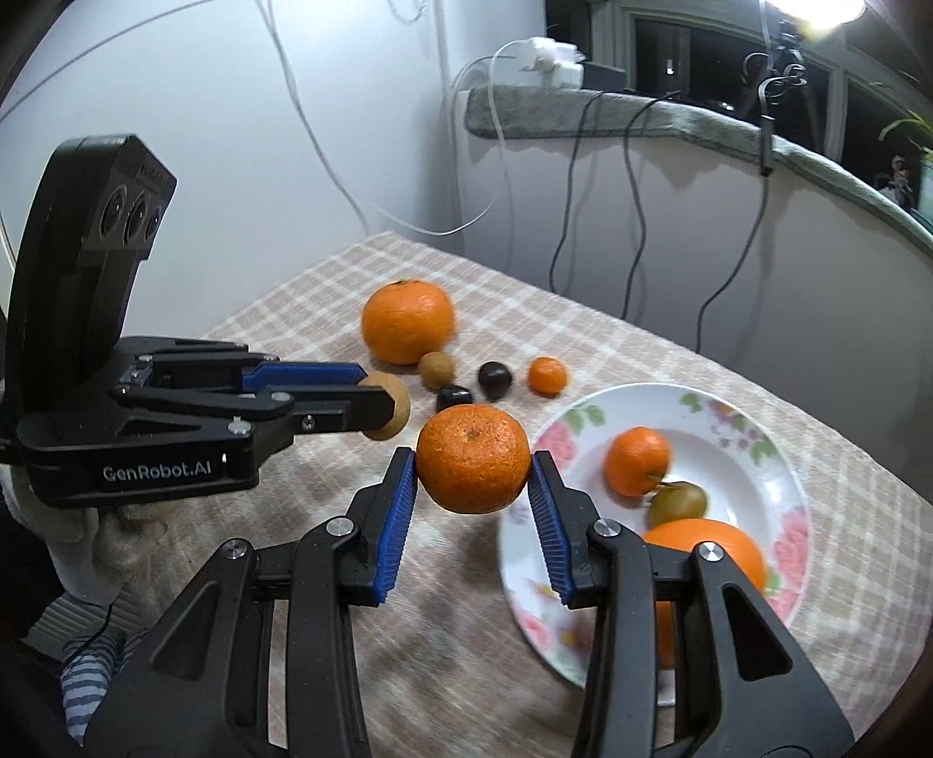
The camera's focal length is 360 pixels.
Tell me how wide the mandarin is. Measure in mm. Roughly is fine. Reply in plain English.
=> The estimated width of the mandarin is 37 mm.
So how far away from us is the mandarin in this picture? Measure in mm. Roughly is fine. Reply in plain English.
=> From the lens, the mandarin is about 105 mm away.
